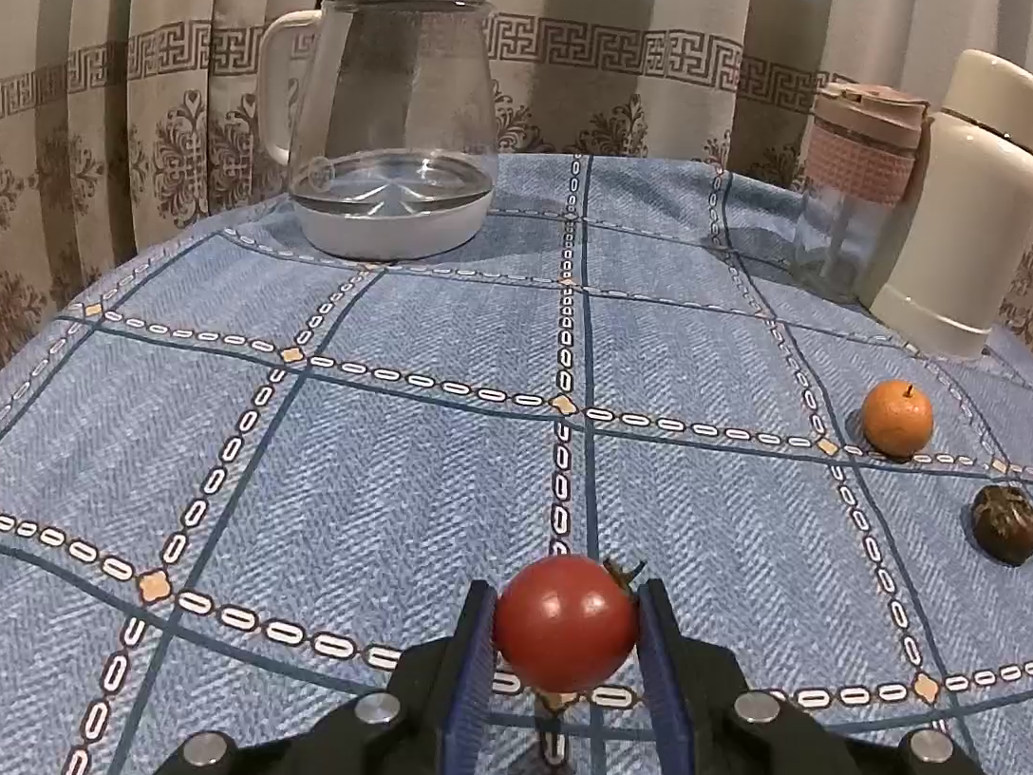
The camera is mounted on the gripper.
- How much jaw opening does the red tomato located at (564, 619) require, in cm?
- 2.8 cm
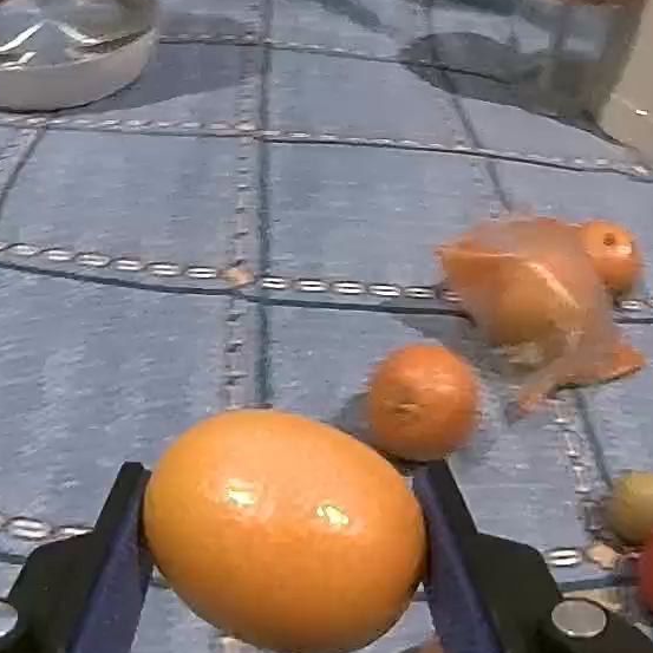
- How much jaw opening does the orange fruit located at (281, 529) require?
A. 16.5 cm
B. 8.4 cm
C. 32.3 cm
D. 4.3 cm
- D.
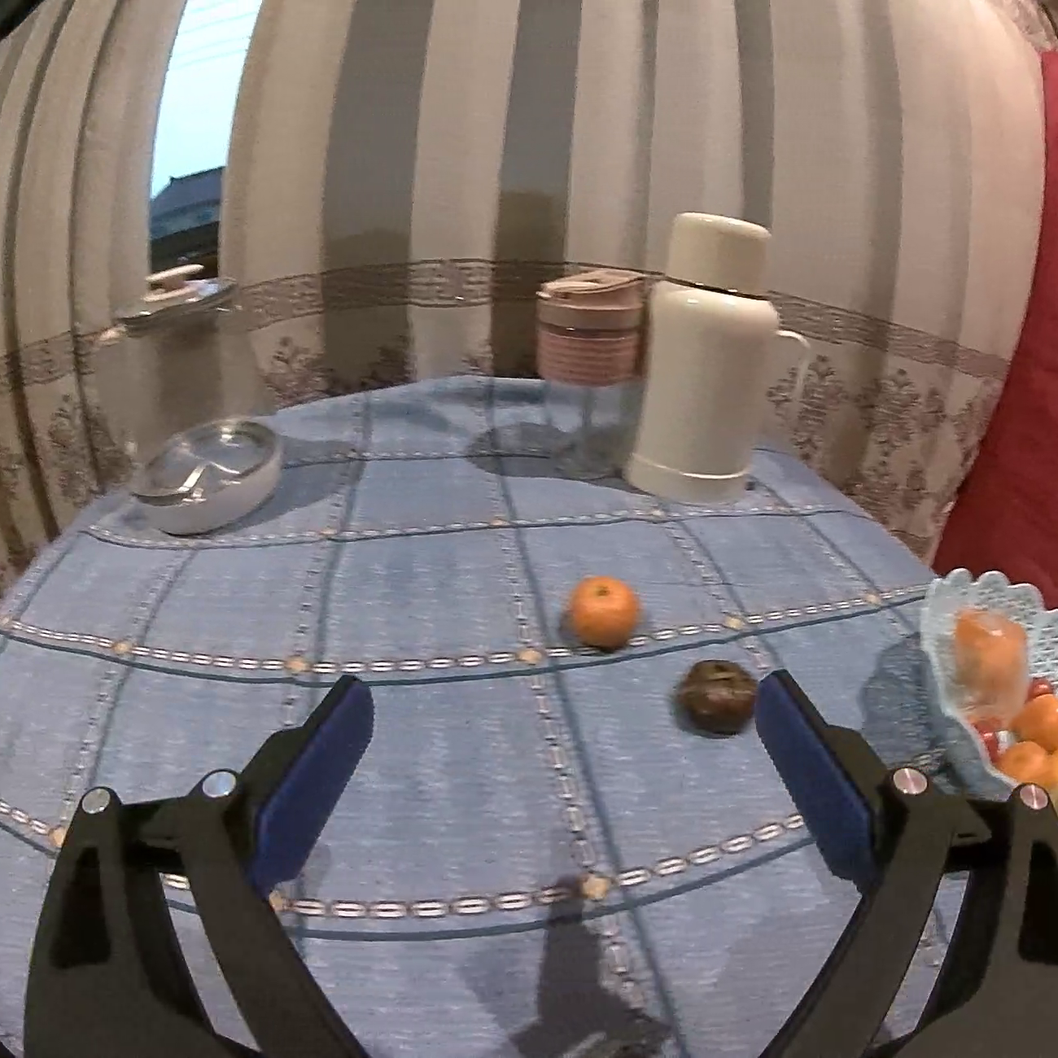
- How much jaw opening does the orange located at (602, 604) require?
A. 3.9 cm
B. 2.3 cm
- A.
